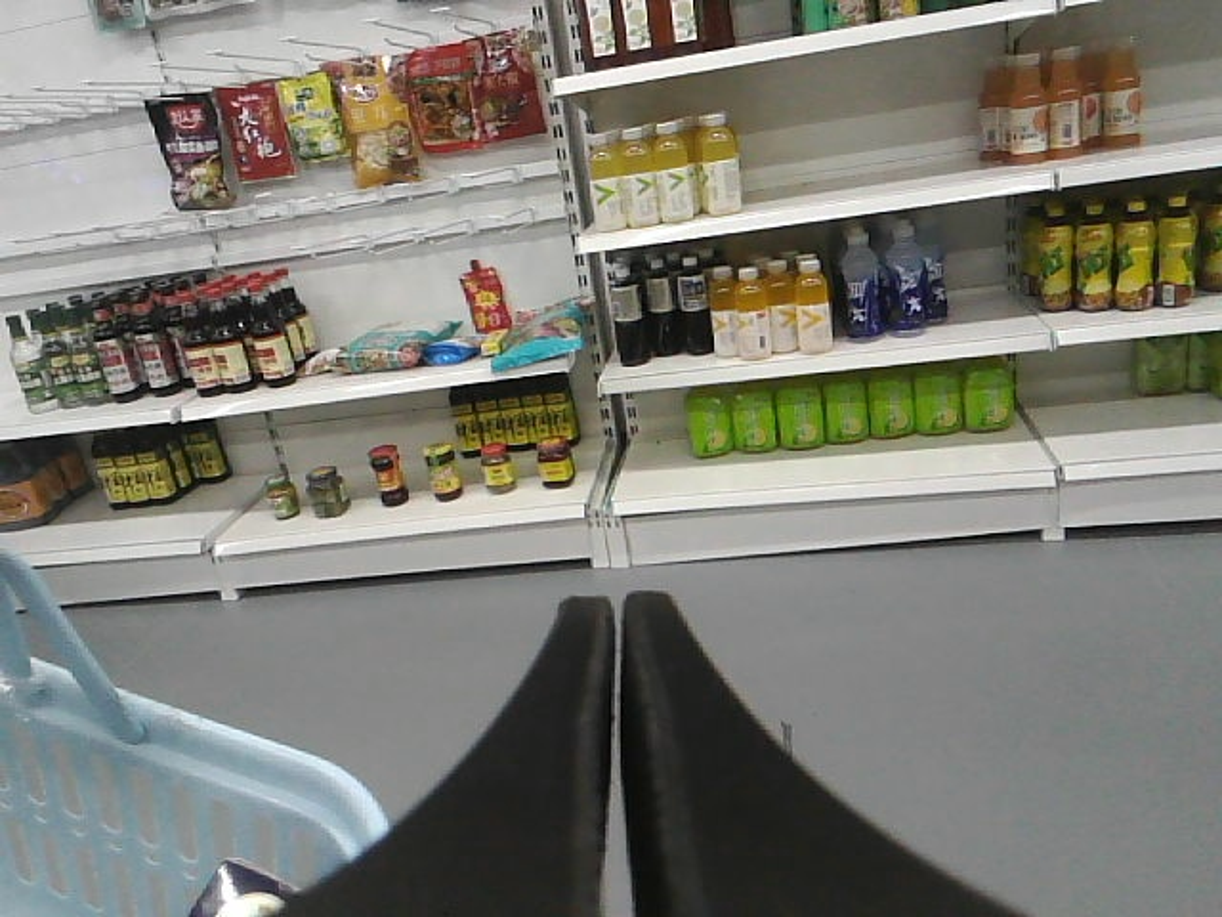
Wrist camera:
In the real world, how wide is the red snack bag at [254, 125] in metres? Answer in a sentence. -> The red snack bag at [254, 125] is approximately 0.139 meters in width.
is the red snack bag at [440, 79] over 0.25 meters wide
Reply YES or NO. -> NO
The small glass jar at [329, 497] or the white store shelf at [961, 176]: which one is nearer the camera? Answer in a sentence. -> Out of the small glass jar at [329, 497] and the white store shelf at [961, 176], closest to the camera is the white store shelf.
